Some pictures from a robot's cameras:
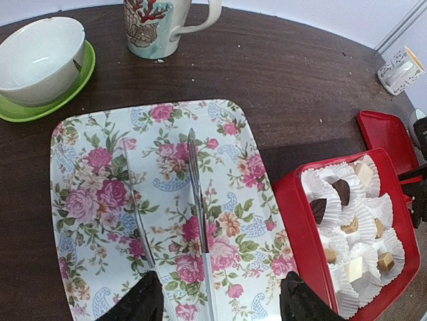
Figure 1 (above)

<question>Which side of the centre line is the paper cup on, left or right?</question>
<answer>right</answer>
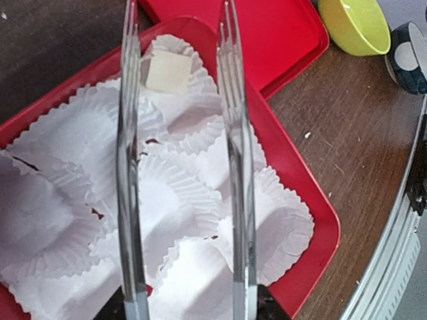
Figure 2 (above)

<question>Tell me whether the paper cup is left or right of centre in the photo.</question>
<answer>left</answer>
